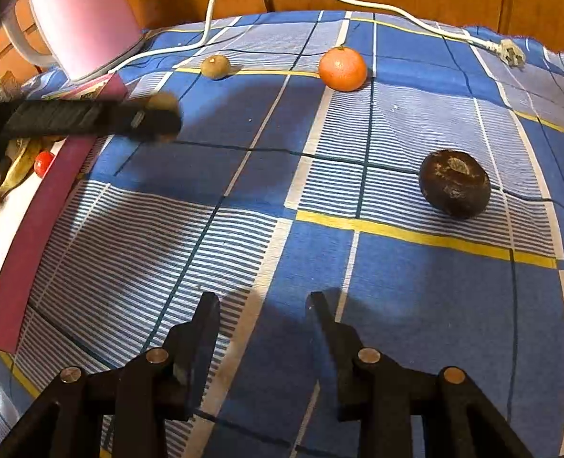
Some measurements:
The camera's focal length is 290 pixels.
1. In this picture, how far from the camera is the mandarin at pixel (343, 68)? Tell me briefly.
20.3 cm or so.
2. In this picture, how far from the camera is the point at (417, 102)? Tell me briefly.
20.2 cm or so.
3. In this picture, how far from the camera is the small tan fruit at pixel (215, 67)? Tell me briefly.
24.0 cm or so.
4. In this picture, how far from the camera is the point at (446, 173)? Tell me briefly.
13.5 cm or so.
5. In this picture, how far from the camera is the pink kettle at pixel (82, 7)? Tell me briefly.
24.6 cm or so.
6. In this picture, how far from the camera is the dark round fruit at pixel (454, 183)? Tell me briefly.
13.2 cm or so.
